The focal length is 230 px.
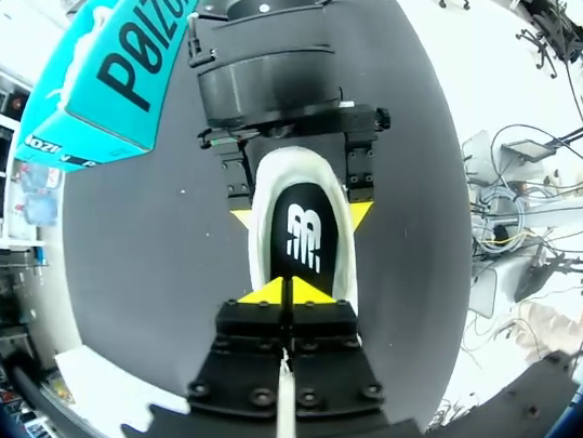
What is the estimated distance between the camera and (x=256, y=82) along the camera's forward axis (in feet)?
0.233

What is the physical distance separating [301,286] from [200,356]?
241 mm

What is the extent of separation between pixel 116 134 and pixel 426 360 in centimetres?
47.2

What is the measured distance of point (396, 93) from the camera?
232 mm

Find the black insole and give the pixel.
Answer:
[302,237]

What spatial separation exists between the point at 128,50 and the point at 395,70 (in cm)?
35.2

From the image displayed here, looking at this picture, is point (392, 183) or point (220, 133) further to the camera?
point (392, 183)

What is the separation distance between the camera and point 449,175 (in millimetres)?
221

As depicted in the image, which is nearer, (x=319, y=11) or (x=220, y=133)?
(x=319, y=11)

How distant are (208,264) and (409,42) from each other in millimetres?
419

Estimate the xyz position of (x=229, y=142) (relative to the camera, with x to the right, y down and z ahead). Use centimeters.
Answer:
(-4.7, -5.9, 16.4)

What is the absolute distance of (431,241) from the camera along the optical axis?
222 mm

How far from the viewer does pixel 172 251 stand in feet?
0.837

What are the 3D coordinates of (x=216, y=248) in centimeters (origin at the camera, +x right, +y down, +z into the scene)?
(-8.4, 3.4, 24.8)

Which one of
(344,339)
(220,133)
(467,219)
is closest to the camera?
(344,339)

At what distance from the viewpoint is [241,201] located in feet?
0.619

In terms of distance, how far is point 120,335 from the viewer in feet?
0.868

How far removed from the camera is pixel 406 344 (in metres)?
0.219
